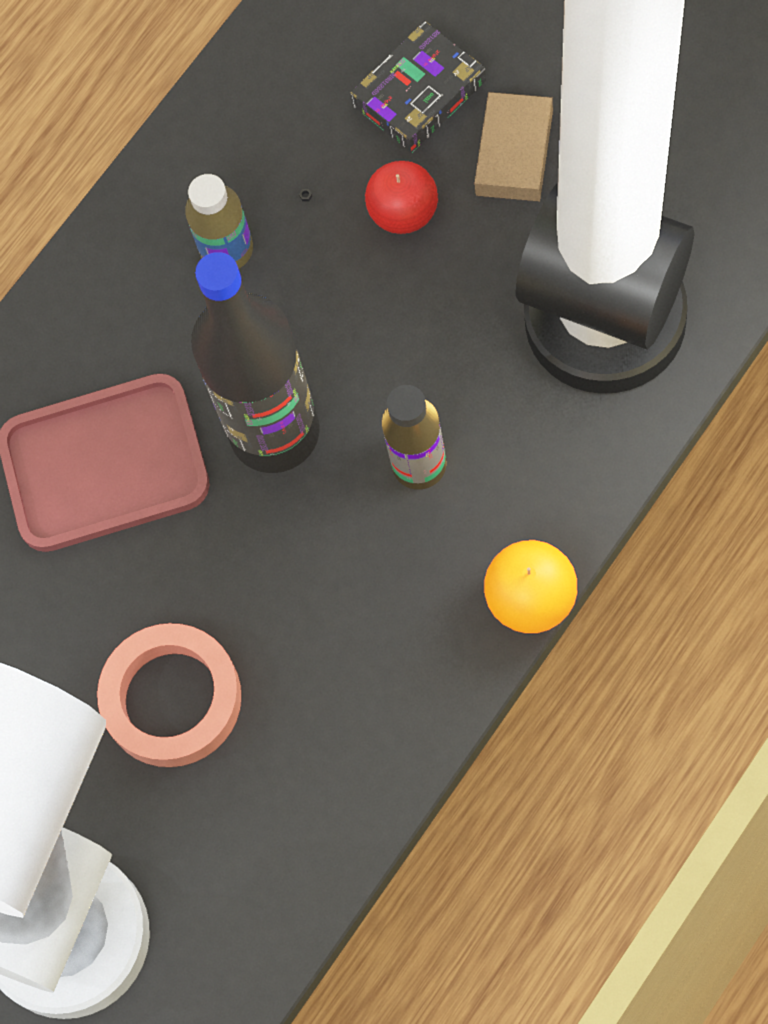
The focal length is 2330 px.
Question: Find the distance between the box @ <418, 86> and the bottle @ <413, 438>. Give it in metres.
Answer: Approx. 0.37 metres.

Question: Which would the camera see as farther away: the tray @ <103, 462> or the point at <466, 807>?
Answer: The point at <466, 807>.

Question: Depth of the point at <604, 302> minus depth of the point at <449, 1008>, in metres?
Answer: Approx. -0.69 metres.

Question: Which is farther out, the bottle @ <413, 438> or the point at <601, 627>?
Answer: The point at <601, 627>.

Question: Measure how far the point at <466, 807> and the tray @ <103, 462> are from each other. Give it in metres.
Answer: Approx. 0.80 metres.

